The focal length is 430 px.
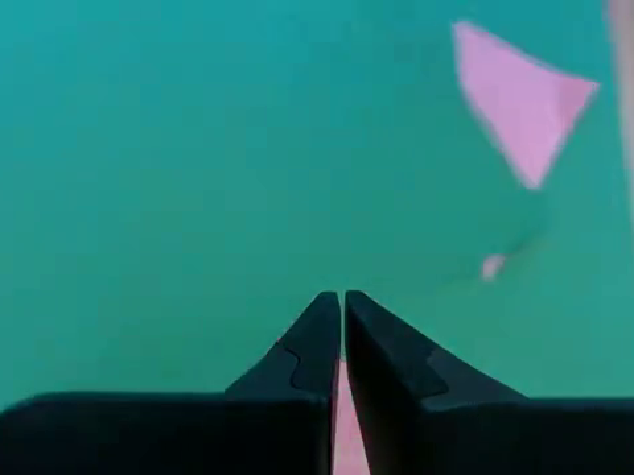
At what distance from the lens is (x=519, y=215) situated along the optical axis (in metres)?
0.17

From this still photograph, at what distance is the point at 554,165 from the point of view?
0.18 meters

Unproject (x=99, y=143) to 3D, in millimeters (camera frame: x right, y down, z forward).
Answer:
(-83, -36, 158)

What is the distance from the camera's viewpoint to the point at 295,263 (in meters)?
0.15

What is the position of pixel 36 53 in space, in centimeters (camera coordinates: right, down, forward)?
(-11.3, -7.4, 16.4)

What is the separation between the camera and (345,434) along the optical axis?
144 millimetres

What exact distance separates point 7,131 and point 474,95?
18.6cm

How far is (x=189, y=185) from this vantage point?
0.518 feet

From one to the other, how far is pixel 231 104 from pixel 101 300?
89 millimetres

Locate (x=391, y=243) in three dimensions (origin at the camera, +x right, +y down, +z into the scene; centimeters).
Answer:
(2.7, 0.2, 16.2)

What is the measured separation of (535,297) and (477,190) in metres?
0.05

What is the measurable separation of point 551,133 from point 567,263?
2.15 inches

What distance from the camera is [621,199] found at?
17.8cm

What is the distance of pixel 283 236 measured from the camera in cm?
15.7

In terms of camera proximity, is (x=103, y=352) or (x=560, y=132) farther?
(x=560, y=132)

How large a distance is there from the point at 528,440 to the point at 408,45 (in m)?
0.18

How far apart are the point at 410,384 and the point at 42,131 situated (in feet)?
0.54

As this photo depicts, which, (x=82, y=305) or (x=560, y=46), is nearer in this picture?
(x=82, y=305)

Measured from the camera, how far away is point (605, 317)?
0.539 feet

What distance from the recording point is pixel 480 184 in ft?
0.56
